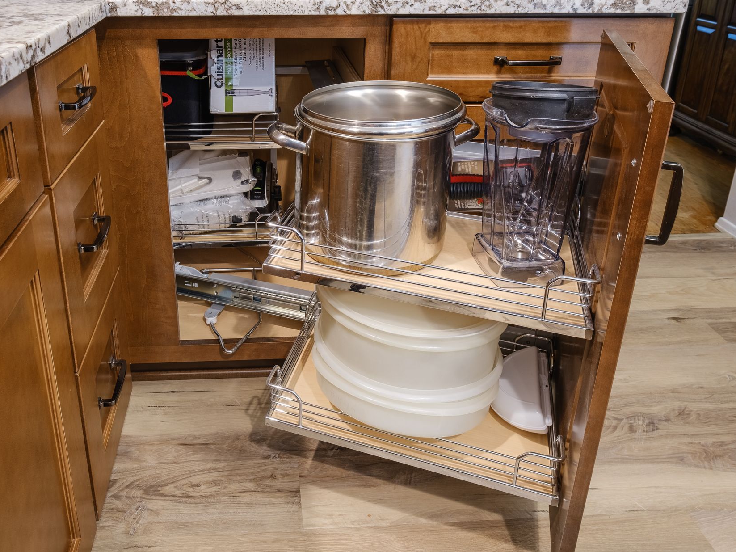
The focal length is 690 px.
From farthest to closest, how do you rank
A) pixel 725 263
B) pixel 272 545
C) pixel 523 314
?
pixel 725 263 → pixel 272 545 → pixel 523 314

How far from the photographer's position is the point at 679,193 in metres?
0.98

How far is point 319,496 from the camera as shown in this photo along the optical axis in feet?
4.43

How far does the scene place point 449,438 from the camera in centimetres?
120

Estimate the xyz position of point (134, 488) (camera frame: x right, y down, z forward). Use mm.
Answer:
(-452, 411, 1340)

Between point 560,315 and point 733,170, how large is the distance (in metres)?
2.71

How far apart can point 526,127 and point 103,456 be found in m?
0.92

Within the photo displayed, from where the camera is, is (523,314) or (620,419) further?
(620,419)

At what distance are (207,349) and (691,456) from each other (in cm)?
110

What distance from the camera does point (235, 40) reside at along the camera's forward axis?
61.0 inches

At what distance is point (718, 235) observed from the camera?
2577 mm

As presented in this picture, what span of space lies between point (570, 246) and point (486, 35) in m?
0.45

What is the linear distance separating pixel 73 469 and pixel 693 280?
1.94 metres

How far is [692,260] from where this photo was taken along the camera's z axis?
2.38 m

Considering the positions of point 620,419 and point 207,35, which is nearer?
point 207,35

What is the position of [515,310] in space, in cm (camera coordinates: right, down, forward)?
(21, 5, 99)

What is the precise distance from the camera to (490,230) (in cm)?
114

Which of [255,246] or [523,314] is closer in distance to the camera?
[523,314]

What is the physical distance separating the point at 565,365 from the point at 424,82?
0.58m

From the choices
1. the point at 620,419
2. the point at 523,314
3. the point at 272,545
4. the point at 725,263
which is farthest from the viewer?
the point at 725,263

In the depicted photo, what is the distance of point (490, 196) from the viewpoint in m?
1.11

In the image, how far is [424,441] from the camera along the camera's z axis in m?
1.20

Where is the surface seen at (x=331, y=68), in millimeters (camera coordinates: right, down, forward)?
(-92, -521, 1745)
